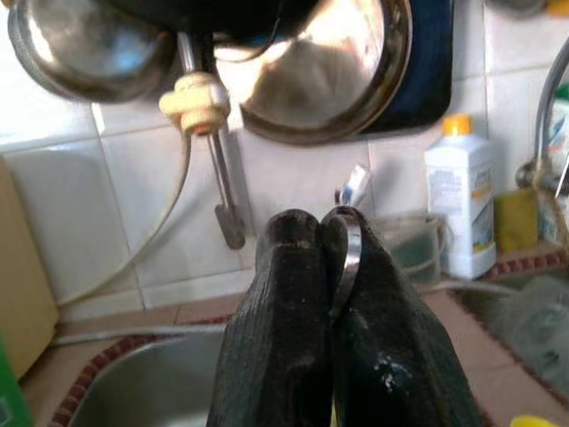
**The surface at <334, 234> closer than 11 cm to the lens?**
Yes

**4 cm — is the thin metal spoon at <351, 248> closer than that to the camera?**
No

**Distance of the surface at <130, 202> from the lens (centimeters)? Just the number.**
60.2

